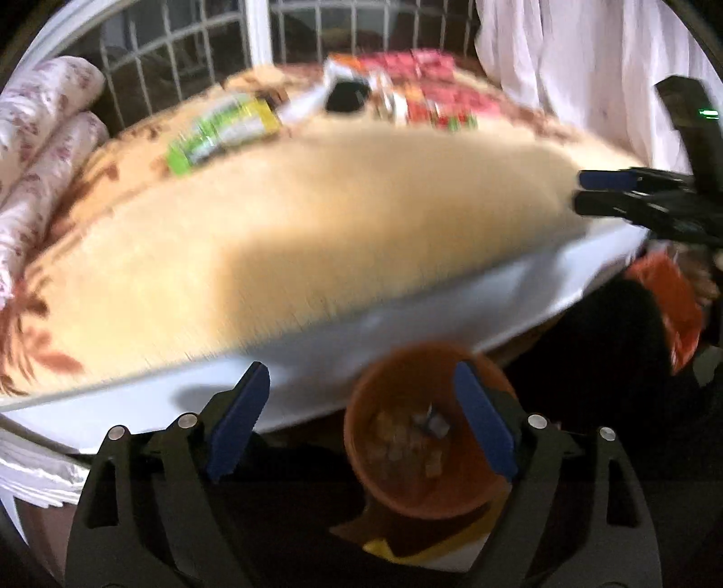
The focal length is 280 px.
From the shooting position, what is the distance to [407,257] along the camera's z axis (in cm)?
16.5

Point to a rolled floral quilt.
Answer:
[41, 154]

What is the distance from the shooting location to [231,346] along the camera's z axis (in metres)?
0.15

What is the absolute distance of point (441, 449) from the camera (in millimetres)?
478

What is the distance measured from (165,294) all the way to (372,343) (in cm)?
23.7

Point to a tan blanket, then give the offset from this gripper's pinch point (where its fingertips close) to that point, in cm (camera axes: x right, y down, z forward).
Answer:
(316, 235), offset (-2.7, -6.8, 2.6)

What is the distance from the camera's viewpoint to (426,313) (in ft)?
1.03

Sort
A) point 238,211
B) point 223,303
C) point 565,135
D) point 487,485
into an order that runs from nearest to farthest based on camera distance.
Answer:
point 223,303 → point 238,211 → point 487,485 → point 565,135

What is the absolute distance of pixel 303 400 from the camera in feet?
1.33

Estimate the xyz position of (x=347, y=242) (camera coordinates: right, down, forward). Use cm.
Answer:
(-0.9, -3.0, 15.7)

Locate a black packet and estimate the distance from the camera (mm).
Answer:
[346, 97], 307 mm

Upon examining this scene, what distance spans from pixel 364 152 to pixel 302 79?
0.47 m

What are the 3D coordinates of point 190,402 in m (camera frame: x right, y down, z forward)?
(-0.218, 0.137, 0.282)

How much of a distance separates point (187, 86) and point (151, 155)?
53.4cm

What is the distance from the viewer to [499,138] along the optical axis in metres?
0.27

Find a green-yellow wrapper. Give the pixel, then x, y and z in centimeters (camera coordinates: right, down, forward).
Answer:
[222, 131], at (-14.9, -17.1, 23.0)

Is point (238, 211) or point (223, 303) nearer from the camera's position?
point (223, 303)

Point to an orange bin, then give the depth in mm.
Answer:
[425,434], 494 mm

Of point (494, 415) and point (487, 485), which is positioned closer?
point (494, 415)

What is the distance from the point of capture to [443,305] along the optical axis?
0.32 m

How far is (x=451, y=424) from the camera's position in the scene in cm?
49.1

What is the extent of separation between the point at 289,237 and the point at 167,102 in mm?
851
